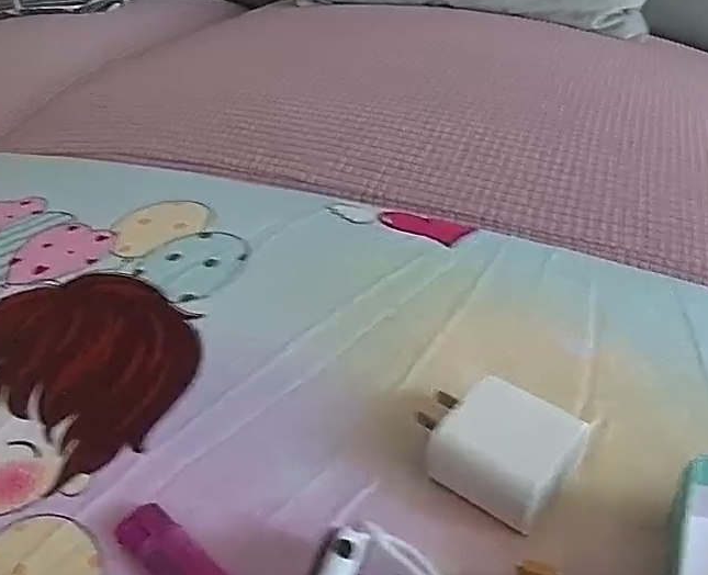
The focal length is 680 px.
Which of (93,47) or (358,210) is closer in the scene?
(358,210)

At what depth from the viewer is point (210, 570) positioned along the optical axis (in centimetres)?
19.8

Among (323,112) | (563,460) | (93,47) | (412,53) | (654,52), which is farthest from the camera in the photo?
(93,47)

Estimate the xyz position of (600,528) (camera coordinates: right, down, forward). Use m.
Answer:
(0.083, 0.081, 0.207)

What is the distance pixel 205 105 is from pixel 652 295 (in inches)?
15.27

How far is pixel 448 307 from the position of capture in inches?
11.87

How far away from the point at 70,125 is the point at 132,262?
11.13 inches

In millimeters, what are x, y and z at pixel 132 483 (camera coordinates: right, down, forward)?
(-84, 69, 233)

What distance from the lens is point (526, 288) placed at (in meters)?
0.313

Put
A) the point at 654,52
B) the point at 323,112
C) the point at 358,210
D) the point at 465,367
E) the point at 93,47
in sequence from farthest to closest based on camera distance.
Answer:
the point at 93,47, the point at 654,52, the point at 323,112, the point at 358,210, the point at 465,367

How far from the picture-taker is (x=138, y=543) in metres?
0.206

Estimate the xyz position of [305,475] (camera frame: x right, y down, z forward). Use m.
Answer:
(-0.018, 0.066, 0.233)

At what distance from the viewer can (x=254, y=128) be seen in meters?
0.495

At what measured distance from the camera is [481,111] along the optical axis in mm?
491

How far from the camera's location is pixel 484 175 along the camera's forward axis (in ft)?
1.389

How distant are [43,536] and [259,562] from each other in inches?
3.37

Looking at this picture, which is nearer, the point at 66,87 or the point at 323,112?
the point at 323,112

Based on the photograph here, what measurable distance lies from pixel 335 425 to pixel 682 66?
585 millimetres

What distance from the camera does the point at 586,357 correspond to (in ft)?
0.892

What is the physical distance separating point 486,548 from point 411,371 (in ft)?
0.278

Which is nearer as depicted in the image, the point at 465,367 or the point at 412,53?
the point at 465,367

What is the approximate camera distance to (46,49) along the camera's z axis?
2.589ft

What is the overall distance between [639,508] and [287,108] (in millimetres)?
407
